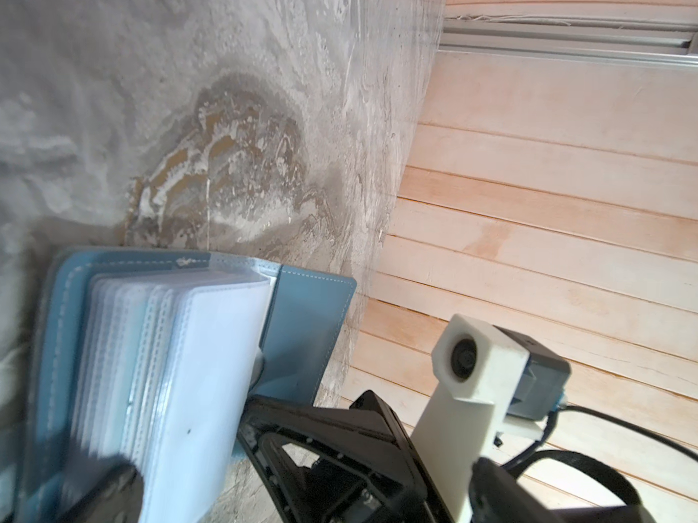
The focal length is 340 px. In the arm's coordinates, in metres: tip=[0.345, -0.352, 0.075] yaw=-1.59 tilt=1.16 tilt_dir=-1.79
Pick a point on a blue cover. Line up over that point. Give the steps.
Blue cover: at (310, 295)
Where the gripper would land: (188, 427)
Offset right in the image ~ 0.088 m
Offset up in the image ~ -0.013 m (measured parallel to the ground, though from here the point appears above the landing spot)
Image right, in the arm's axes = (cos(yaw), sin(yaw)) = (cos(-1.59), sin(-1.59)) = (-0.019, -1.000)
Image up, in the arm's axes = (-sin(yaw), cos(yaw)) = (1.000, -0.019)
Move = offset right * image right + offset up * image up = 0.088 * (-0.019, -1.000) + (-0.013) * (1.000, -0.019) = (-0.015, -0.088) m
Target = tip + move = (0.345, -0.352) + (-0.015, -0.088) = (0.330, -0.440) m
Length of the move = sqrt((-0.015)**2 + (-0.088)**2) = 0.089 m
Already lined up (within 0.02 m)? 0.089 >= 0.02, so no
